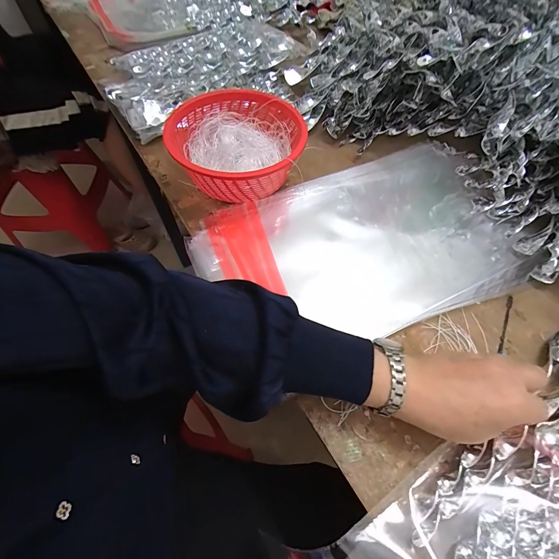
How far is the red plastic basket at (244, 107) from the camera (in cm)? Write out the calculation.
Endpoints: (162, 138), (308, 138)
Physical size ≈ 20.5 cm
Apparent size = 308 − 162 = 146 px
Focal length ≈ 300 px
Depth = focal length × physical size / apparent size = 300 × 20.5 / 146 = 42.1 cm
